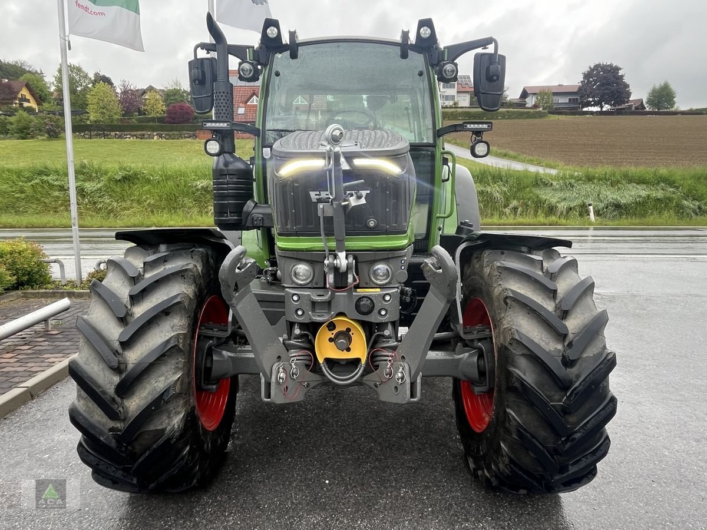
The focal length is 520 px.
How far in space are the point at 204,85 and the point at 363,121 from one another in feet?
3.55

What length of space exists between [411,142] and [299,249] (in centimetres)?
149

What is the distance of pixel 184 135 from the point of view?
4588 centimetres

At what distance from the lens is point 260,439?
10.7ft

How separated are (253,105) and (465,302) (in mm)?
2926

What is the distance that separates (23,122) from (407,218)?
49.0m

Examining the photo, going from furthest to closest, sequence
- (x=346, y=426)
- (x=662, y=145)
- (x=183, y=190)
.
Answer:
1. (x=662, y=145)
2. (x=183, y=190)
3. (x=346, y=426)

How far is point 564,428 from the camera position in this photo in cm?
224

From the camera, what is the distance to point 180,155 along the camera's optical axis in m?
32.9

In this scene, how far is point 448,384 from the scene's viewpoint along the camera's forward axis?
4.14m

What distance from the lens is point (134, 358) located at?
2293mm

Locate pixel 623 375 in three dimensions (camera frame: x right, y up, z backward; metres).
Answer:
(2.35, -0.96, -4.51)

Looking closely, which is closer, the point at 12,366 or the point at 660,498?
the point at 660,498

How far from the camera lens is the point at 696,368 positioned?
470 cm

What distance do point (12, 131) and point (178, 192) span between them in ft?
104

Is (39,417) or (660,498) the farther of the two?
(39,417)

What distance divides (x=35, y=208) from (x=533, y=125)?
4290 cm

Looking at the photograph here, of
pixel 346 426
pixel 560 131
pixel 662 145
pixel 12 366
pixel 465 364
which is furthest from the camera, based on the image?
pixel 560 131

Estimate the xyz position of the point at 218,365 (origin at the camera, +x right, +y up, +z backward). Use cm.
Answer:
(-71, -53, -271)

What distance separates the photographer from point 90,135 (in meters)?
45.9

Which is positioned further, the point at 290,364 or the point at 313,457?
the point at 313,457

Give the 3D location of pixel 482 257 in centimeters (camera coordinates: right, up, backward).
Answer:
(70, 4, -281)

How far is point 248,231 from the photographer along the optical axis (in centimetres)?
388
